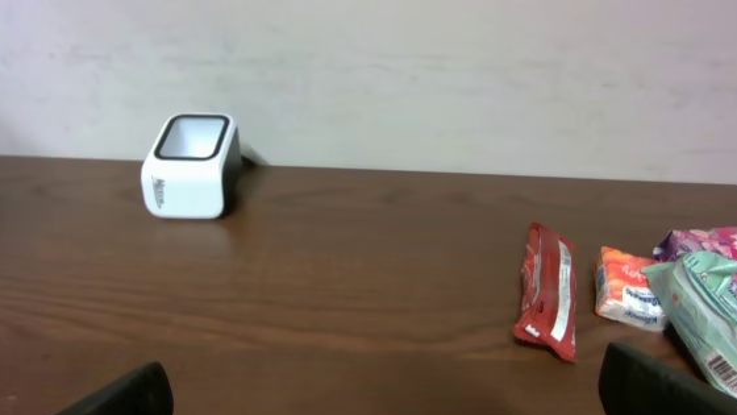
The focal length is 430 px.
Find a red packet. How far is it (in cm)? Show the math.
Location: (549, 290)
Opposite edges: (523, 292), (575, 292)
Size in the image = 575 - 523 = 52 px
True size ≈ 4.3 cm
Depth = focal length * true size / size in the image = 430 * 4.3 / 52 = 35.6 cm
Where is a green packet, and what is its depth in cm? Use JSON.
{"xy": [713, 323], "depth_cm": 28.8}
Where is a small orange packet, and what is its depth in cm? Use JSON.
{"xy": [631, 286], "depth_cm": 35.7}
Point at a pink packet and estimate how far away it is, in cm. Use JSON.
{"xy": [733, 247], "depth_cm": 35.7}
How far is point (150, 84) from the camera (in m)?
0.564
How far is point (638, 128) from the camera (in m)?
0.576
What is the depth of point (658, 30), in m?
0.513
